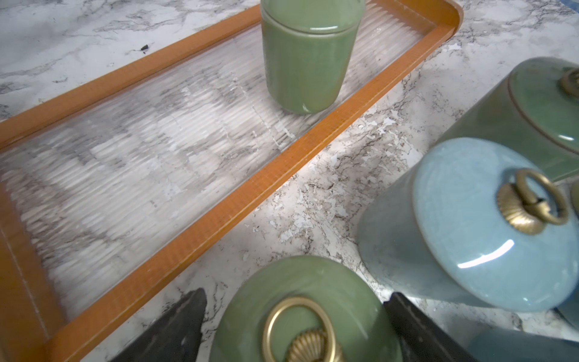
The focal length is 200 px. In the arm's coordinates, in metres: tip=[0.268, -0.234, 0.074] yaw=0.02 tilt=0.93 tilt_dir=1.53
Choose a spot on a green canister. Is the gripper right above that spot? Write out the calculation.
Green canister: at (308, 29)
Spot straight below the gripper: (292, 299)
Gap right in the picture ≈ 0.008 m
Gap up in the picture ≈ 0.137 m
Picture right, in the arm's axes = (cos(yaw), sin(yaw)) = (cos(0.02), sin(0.02)) = (1.000, 0.020)
Picture up, in the arm's axes = (-sin(yaw), cos(yaw)) = (-0.020, 1.000)
Move = gap right * picture right + gap up * picture up = 0.008 * (1.000, 0.020) + 0.137 * (-0.020, 1.000) = (0.005, 0.137) m
Target = tip + move = (0.268, -0.234) + (0.005, 0.137) = (0.273, -0.097) m
Distance to move = sqrt(0.005^2 + 0.137^2) = 0.137 m
Lined up (within 0.02 m)? 0.137 >= 0.02, so no
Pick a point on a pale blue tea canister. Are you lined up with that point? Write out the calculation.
Pale blue tea canister: at (469, 231)
Spot straight below the gripper: (292, 299)
Gap right in the picture ≈ 0.070 m
Gap up in the picture ≈ 0.024 m
Picture right, in the arm's axes = (cos(yaw), sin(yaw)) = (cos(0.02), sin(0.02)) = (1.000, 0.020)
Picture up, in the arm's axes = (-sin(yaw), cos(yaw)) = (-0.020, 1.000)
Move = gap right * picture right + gap up * picture up = 0.070 * (1.000, 0.020) + 0.024 * (-0.020, 1.000) = (0.070, 0.025) m
Target = tip + move = (0.268, -0.234) + (0.070, 0.025) = (0.338, -0.209) m
Distance to move = sqrt(0.070^2 + 0.025^2) = 0.074 m
Lined up (within 0.02 m)? 0.074 >= 0.02, so no
